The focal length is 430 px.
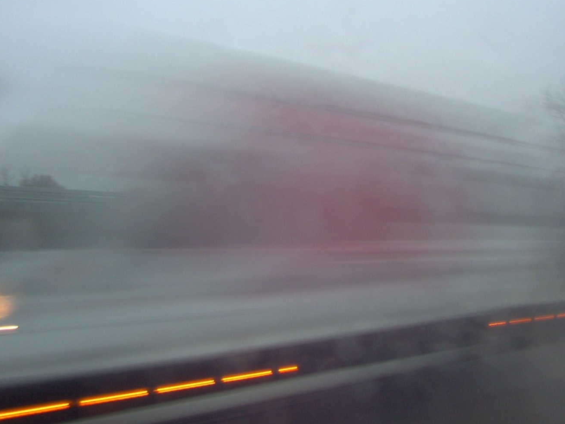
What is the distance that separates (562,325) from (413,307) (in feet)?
6.65

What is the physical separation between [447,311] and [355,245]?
1.04 metres

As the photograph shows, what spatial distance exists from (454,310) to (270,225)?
1809 mm

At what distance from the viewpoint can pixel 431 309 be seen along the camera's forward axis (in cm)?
339

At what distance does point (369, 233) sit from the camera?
10.6ft

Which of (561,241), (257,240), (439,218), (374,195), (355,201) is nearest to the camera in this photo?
(257,240)

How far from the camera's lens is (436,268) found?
3420mm

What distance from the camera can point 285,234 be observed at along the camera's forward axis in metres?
2.74

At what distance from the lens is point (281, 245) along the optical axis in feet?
8.48

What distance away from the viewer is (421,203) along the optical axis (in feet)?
11.3

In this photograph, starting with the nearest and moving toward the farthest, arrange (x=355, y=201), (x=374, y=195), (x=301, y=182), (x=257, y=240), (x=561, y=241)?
(x=257, y=240) < (x=301, y=182) < (x=374, y=195) < (x=355, y=201) < (x=561, y=241)

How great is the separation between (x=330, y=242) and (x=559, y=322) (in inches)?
111

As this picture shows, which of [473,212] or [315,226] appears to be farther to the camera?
[315,226]

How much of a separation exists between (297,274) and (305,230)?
1.30 meters

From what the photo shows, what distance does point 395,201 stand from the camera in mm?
3322

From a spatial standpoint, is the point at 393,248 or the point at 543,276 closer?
the point at 393,248

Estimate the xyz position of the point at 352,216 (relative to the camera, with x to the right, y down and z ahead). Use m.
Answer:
(0.55, 0.04, 3.25)

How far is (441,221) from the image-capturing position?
3501 mm

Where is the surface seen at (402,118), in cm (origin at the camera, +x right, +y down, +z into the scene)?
(98, -73, 344)

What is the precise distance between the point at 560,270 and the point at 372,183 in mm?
2553

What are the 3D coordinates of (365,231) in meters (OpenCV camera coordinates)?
(0.63, 0.14, 3.20)

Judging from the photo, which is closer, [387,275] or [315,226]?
[387,275]

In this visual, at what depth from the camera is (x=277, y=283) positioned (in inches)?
112
